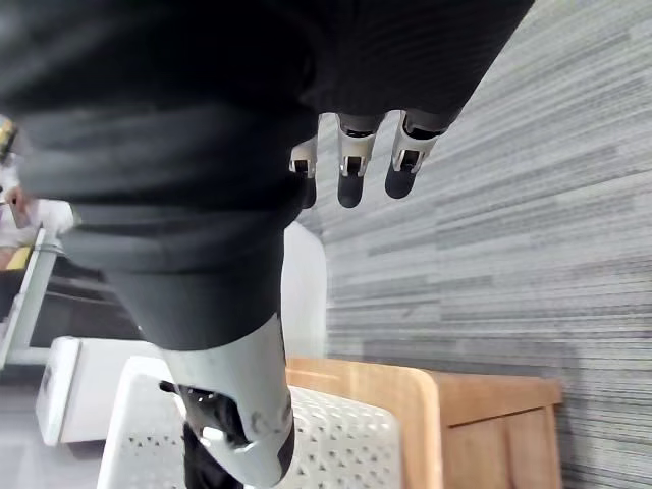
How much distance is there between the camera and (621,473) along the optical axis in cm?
40.8

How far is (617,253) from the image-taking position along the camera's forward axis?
0.477m

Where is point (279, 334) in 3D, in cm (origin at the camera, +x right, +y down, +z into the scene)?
(-1.0, 2.1, 8.1)

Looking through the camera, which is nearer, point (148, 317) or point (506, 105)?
point (148, 317)

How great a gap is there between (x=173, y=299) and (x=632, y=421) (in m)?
0.628

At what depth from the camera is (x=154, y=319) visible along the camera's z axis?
0.066m

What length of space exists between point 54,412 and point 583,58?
1118 millimetres

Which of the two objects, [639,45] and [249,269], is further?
[639,45]

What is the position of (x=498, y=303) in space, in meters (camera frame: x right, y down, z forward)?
(0.343, 0.092, 0.585)

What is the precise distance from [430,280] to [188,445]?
639 millimetres

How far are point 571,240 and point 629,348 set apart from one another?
18.4cm

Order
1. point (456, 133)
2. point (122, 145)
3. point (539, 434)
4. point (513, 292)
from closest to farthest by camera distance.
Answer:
point (122, 145), point (539, 434), point (513, 292), point (456, 133)

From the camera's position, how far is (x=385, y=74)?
2.74 inches

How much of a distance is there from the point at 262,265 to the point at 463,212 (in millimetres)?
708

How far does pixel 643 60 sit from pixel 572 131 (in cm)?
15.0

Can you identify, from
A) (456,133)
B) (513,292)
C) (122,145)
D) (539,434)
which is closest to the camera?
(122,145)

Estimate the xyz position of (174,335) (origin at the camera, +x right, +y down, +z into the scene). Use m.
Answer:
(-0.032, 0.018, 0.067)

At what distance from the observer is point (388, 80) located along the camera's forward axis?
0.072m

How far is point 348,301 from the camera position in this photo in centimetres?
87.3

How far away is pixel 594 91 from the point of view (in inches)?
21.69

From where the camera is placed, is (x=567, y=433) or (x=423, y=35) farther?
(x=567, y=433)

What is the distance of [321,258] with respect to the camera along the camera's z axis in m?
1.009

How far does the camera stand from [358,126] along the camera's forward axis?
0.430 ft
